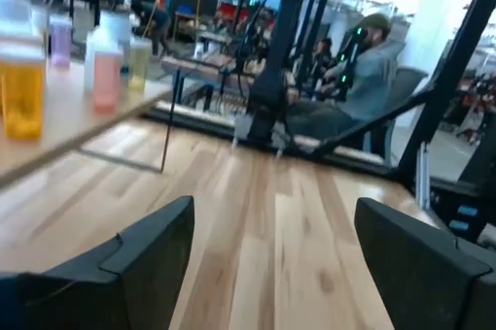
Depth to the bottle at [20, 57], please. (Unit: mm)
200 mm
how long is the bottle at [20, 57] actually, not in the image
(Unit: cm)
6.5 cm
